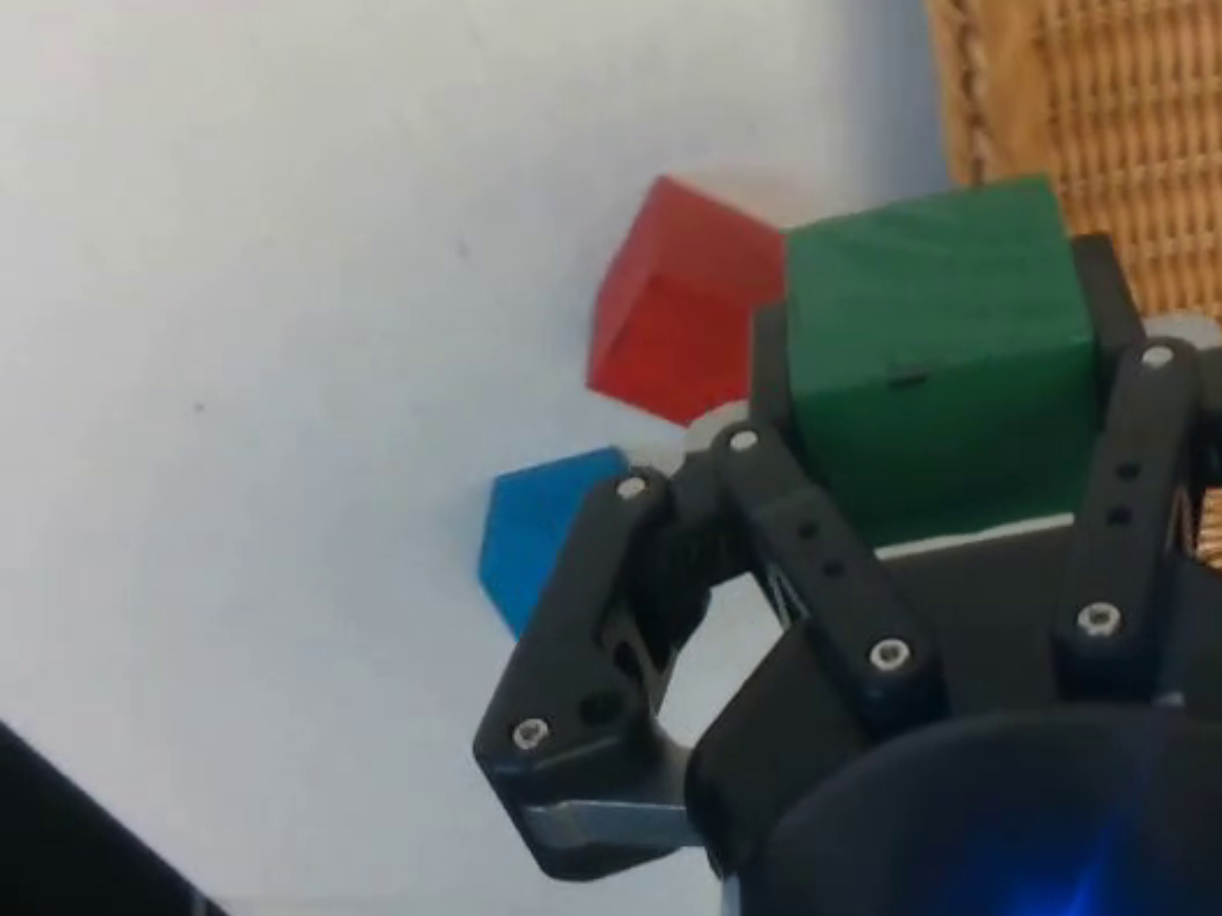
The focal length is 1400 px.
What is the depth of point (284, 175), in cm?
42.3
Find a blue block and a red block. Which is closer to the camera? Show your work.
Blue block: pixel (539, 499), depth: about 48.7 cm
Red block: pixel (699, 263), depth: about 40.0 cm
Depths: 40.0 < 48.7
Closer: red block
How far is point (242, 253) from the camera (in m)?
0.441
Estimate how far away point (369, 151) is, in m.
0.418
